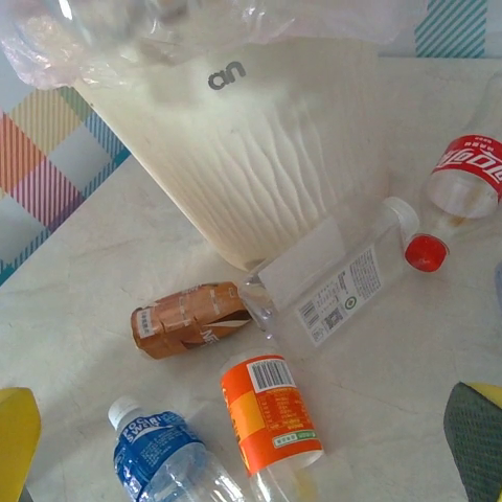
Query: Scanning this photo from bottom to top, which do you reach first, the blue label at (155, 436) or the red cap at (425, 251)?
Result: the blue label
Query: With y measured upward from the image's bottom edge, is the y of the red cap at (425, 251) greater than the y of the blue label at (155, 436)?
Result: yes
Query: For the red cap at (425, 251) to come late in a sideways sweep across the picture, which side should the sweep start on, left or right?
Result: left
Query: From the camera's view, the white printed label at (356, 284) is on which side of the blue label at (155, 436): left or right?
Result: right
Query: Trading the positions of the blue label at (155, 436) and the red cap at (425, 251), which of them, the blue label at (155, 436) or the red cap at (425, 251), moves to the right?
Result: the blue label
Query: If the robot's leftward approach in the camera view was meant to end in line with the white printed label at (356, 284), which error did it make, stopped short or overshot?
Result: overshot
